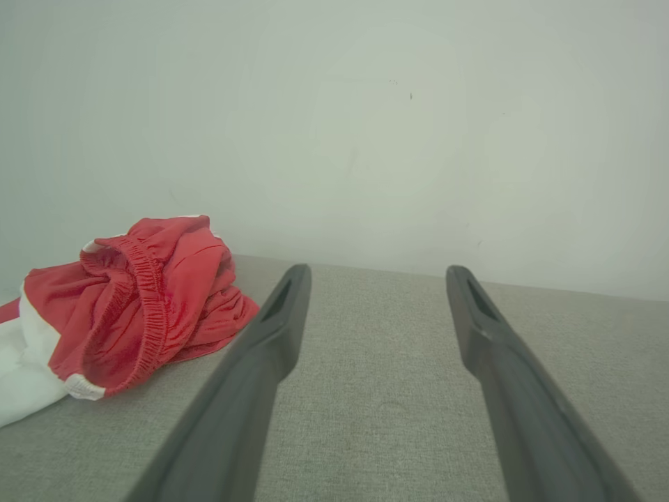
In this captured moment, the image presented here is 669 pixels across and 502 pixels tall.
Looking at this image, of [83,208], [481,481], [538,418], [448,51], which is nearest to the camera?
[538,418]

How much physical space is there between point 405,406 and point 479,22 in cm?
58.3

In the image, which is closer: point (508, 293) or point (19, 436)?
point (19, 436)

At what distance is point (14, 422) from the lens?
0.241 metres

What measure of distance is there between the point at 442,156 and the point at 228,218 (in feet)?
1.361

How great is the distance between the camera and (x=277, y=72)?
22.71 inches

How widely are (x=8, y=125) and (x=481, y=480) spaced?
0.890 m

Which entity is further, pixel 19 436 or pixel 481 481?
pixel 19 436

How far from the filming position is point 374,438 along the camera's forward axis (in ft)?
0.771

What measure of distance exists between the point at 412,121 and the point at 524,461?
599mm

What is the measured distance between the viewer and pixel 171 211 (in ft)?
2.214

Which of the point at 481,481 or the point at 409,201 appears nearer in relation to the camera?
the point at 481,481

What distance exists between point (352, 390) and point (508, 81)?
1.842 feet

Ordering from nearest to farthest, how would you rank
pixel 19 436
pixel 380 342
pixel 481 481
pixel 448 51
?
1. pixel 481 481
2. pixel 19 436
3. pixel 380 342
4. pixel 448 51

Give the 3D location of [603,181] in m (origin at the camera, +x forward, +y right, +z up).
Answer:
(0.592, 0.510, 0.134)

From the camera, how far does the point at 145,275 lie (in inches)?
11.87

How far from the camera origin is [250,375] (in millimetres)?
71

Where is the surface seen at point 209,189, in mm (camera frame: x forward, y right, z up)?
(654, -228, 112)

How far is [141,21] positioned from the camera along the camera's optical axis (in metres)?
0.566

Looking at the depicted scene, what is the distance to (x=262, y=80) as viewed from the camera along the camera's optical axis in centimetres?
58.3

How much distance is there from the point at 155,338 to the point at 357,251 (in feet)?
1.489

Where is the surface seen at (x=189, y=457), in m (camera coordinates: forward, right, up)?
(0.055, -0.023, -0.033)

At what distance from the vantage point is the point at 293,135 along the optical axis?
60.9cm
